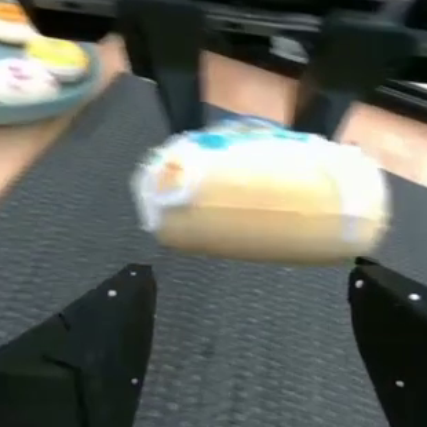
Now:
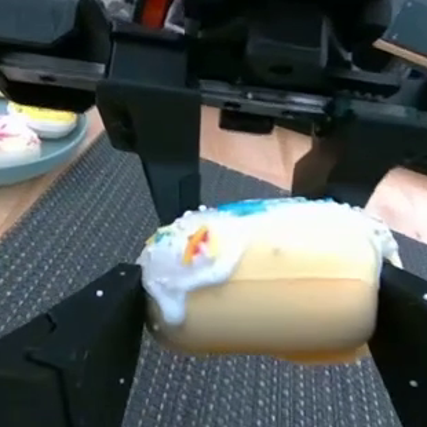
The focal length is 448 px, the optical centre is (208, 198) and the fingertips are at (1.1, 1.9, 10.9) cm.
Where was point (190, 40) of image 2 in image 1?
out of view
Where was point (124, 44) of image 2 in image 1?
out of view
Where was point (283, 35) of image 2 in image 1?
out of view
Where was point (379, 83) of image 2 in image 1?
out of view
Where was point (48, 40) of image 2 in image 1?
out of view
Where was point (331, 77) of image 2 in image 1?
out of view
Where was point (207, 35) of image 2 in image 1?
out of view
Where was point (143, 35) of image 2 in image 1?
out of view
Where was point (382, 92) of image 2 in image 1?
[370, 10]
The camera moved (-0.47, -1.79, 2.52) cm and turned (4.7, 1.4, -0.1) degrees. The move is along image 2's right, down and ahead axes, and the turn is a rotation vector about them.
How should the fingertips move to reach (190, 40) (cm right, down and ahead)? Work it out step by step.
Same point in image 1: out of view, so can't triangulate
Depth: about 13.3 cm
Right of the camera = (x - centre x) * depth / focal length = (190 - 208) * 13.3 / 448 = -0.5 cm
Down from the camera = (y - centre y) * depth / focal length = (40 - 198) * 13.3 / 448 = -4.7 cm
From the fingertips = (right, down, depth) - fingertips = (-0.5, -4.7, 13.3) - (1.1, 1.9, 10.9) = (-1.6, -6.6, 2.4) cm
Between the fingers? no
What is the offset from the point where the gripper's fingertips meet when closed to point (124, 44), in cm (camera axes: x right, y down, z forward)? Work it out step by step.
Same point in image 1: out of view, so can't triangulate
Depth: about 13.0 cm
Right of the camera = (x - centre x) * depth / focal length = (124 - 208) * 13.0 / 448 = -2.4 cm
Down from the camera = (y - centre y) * depth / focal length = (44 - 198) * 13.0 / 448 = -4.5 cm
From the fingertips = (right, down, depth) - fingertips = (-2.4, -4.5, 13.0) - (1.1, 1.9, 10.9) = (-3.5, -6.4, 2.1) cm
Between the fingers? no
